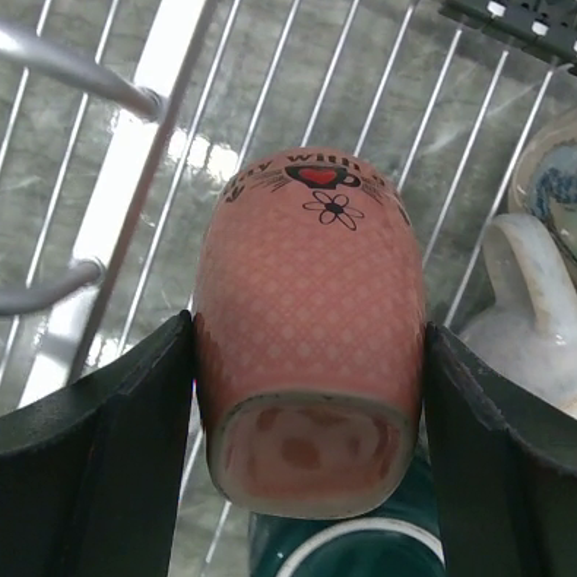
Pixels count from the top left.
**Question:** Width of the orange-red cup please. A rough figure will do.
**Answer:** 5 cm

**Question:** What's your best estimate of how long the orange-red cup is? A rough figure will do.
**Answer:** 9 cm

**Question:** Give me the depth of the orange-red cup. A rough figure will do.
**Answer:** 12 cm

